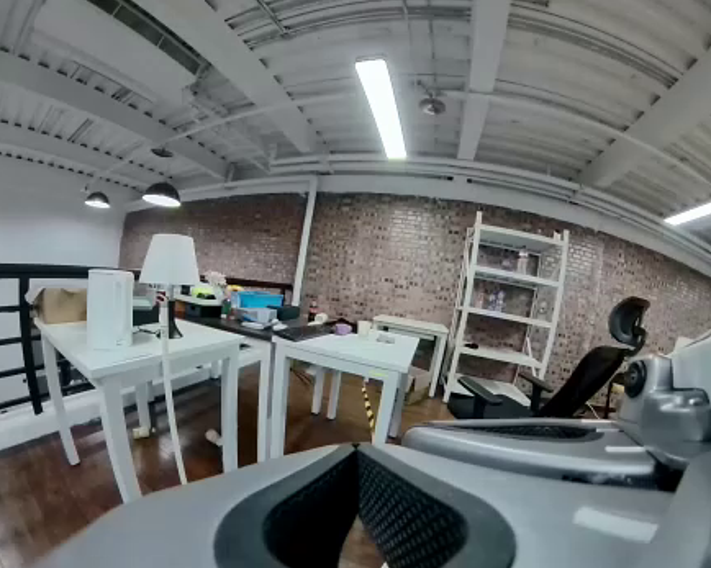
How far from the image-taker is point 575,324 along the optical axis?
2.549 metres

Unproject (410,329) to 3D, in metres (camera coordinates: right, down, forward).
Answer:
(0.590, 0.481, 2.571)

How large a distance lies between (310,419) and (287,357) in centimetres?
93.2

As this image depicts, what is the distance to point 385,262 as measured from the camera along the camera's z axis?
3.273 metres

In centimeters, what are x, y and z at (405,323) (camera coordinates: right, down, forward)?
(56.2, 43.1, 270.6)

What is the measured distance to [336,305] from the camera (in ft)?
11.121

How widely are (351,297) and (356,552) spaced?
2.849 metres

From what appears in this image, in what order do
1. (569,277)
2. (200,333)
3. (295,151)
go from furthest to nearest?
1. (295,151)
2. (569,277)
3. (200,333)

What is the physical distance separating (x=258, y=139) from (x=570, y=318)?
4679 mm

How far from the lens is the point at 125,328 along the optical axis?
0.520 m

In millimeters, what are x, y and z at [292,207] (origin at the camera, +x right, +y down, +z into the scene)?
(-945, -1187, 3701)

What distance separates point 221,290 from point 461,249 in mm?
2756

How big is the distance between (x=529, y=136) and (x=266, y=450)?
3.560m

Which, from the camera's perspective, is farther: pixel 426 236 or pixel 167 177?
pixel 167 177

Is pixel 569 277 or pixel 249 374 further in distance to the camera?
pixel 569 277

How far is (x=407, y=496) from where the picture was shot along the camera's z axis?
2.53 inches

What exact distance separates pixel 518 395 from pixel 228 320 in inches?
114.72

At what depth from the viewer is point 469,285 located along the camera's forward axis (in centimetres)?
239.1

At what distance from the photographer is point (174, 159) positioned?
3.564 meters

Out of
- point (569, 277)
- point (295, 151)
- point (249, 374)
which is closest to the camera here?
point (249, 374)

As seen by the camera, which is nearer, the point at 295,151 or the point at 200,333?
the point at 200,333

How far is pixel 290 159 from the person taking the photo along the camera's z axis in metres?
3.140

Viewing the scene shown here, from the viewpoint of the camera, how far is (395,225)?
328.2 centimetres
